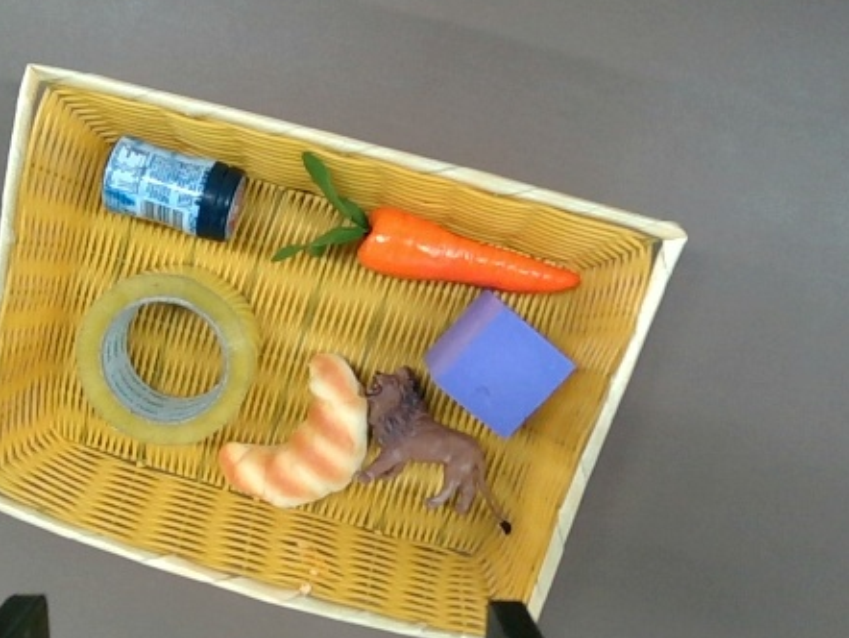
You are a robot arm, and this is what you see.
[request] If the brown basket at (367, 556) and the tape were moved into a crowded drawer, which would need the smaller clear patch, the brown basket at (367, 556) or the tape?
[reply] The tape.
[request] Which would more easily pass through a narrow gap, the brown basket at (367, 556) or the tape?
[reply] The tape.
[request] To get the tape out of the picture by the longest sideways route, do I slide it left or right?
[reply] Right.
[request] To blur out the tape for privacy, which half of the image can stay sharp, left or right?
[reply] Right.
